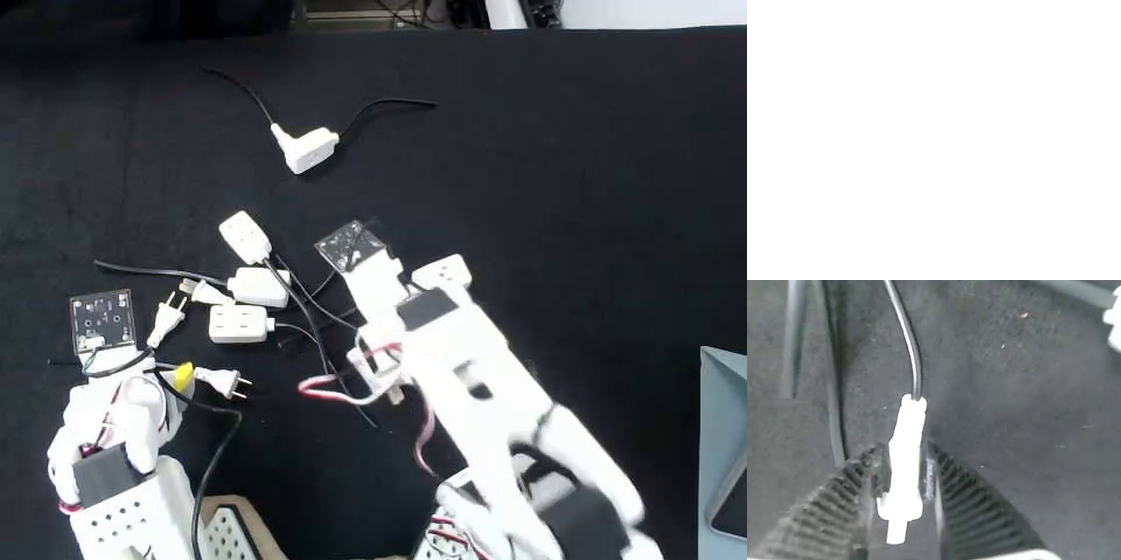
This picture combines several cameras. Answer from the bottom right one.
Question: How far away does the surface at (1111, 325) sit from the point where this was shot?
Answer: The surface at (1111, 325) sits about 130 mm away.

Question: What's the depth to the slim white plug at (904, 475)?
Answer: It's roughly 125 mm from the lens.

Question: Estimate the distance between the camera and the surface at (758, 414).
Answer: Roughly 143 mm.

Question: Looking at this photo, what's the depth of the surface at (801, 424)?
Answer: Maybe 145 mm.

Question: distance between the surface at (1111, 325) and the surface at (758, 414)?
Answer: Around 138 mm.

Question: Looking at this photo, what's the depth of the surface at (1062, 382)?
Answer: Roughly 139 mm.

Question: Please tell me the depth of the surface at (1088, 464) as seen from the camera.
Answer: Maybe 153 mm.

